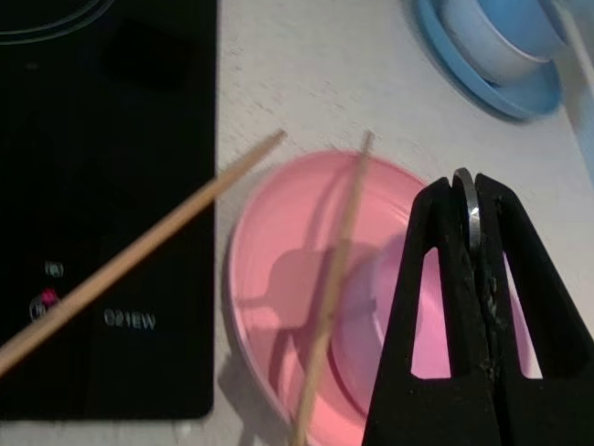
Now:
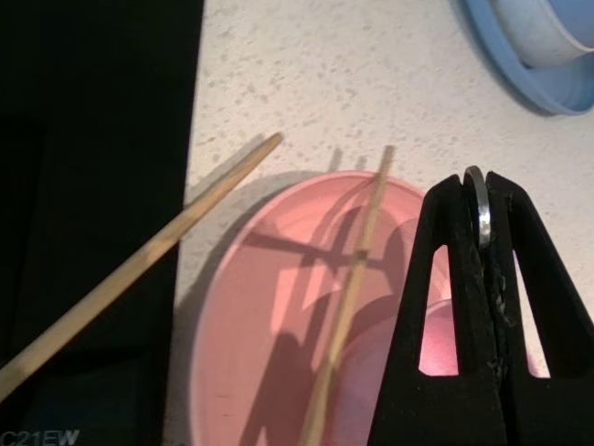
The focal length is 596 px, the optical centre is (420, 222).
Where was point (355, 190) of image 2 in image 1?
[347, 167]
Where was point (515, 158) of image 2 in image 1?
[491, 154]
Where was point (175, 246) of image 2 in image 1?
[210, 204]
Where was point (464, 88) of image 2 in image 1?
[436, 102]
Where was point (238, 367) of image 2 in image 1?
[266, 289]
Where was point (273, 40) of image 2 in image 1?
[273, 71]
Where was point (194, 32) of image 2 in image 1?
[214, 66]
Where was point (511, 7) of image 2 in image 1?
[466, 36]
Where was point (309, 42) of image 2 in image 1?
[301, 71]
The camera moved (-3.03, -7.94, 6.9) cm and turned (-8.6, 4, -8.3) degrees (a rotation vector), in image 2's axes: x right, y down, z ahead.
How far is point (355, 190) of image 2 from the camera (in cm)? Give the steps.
In image 1: (347, 167)
Lens distortion: small
With the camera's turn undone = (347, 167) rotated by (8.6, -4, 8.3) degrees = (318, 60)
Shift in y = 60 - 190 = -130 px
Pixels from centre = 60 - 222 = -162 px
Depth = (focal length * move down - pixels from centre * move ahead) / shift = (596 * (-7.94) - (-162) * 6.9) / (-130) = (-4732.24 - (-1117.8)) / (-130) = -3614.44 / (-130) = 27.8 cm
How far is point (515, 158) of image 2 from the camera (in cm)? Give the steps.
In image 1: (491, 154)
Lens distortion: small
With the camera's turn undone = (491, 154) rotated by (8.6, -4, 8.3) degrees = (466, 70)
Shift in y = 70 - 158 = -88 px
Pixels from centre = 70 - 222 = -152 px
Depth = (focal length * move down - pixels from centre * move ahead) / shift = (596 * (-7.94) - (-152) * 6.9) / (-88) = (-4732.24 - (-1048.8)) / (-88) = -3683.44 / (-88) = 41.9 cm
